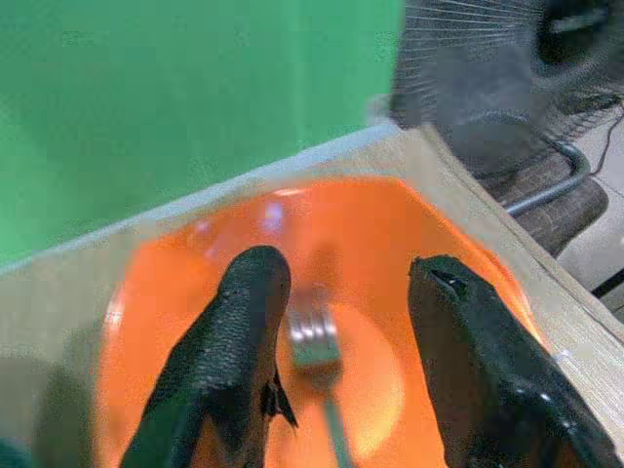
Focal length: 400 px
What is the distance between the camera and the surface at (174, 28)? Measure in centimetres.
24.4 centimetres
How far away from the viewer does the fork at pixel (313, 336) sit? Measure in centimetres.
24.4 centimetres
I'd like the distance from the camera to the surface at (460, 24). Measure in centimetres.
40.3 centimetres
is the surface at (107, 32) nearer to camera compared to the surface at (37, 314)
yes
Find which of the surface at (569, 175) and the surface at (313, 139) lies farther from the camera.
the surface at (569, 175)
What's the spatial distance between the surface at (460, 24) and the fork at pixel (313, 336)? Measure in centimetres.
35.4 centimetres
